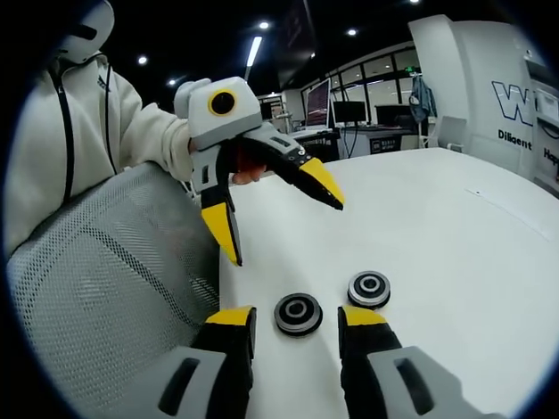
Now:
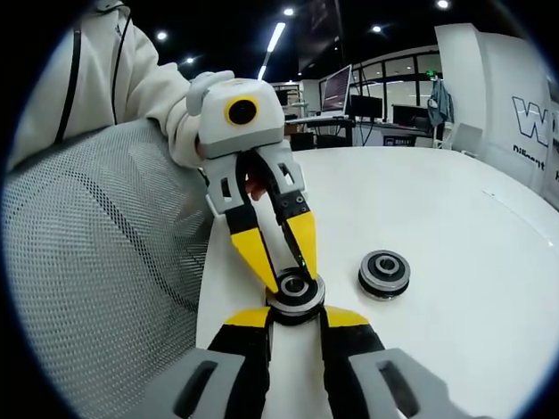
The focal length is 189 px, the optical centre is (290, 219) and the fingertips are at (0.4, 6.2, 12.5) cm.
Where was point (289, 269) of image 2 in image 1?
[290, 296]
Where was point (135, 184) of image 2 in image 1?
[144, 227]
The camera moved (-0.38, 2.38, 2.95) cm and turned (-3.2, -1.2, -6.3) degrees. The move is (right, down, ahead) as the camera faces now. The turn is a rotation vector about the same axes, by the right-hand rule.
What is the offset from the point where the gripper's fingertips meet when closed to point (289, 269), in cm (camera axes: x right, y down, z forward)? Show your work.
Same point in image 1: (290, 296)
Lens distortion: too large to triangulate
Depth by eye ~ 14.0 cm
Right of the camera = (x - centre x) * depth / focal length = (289 - 290) * 14.0 / 189 = -0.1 cm
Down from the camera = (y - centre y) * depth / focal length = (269 - 219) * 14.0 / 189 = 3.7 cm
Offset = (right, down, depth) - fingertips = (-0.1, 3.7, 14.0) - (0.4, 6.2, 12.5) = (-0.5, -2.5, 1.5) cm
Between the fingers? no
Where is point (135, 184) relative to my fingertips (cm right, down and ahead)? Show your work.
Same point in image 1: (144, 227)
Lens distortion: too large to triangulate
Depth by eye ~ 15.0 cm
Right of the camera ~ -16.7 cm
Down from the camera ~ -3.7 cm
Offset = (right, down, depth) - fingertips = (-16.7, -3.7, 15.0) - (0.4, 6.2, 12.5) = (-17.1, -9.9, 2.5) cm
Between the fingers? no
